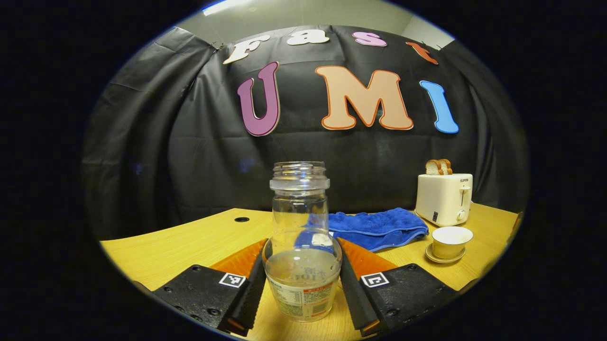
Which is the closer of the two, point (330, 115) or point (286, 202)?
point (286, 202)

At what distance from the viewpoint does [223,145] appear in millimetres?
570

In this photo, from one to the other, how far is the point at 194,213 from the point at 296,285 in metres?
0.729

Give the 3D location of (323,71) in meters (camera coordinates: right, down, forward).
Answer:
(0.076, -0.437, 0.460)

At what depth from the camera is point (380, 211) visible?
487 mm

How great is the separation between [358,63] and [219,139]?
69.6cm

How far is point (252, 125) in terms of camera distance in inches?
21.36

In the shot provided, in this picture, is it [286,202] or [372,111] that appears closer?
[286,202]

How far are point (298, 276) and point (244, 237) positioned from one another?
32.2cm

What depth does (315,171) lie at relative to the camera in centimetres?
9.1

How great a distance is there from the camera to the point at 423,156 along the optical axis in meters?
0.436

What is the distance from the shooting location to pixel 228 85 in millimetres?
563

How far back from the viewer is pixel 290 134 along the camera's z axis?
51.4 cm

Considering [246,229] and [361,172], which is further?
[361,172]

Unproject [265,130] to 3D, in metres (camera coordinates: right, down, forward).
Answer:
(-0.141, -0.175, 0.533)

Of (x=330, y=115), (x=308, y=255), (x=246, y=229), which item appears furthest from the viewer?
(x=330, y=115)

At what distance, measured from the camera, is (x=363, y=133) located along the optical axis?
0.465 meters

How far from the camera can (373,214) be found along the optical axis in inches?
14.93

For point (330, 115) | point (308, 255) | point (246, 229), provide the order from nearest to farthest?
point (308, 255)
point (246, 229)
point (330, 115)

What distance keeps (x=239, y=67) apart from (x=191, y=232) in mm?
849

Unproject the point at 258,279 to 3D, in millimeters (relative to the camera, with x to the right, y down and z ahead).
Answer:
(-29, 79, 71)

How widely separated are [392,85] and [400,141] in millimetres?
263

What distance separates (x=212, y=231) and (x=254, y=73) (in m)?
0.731
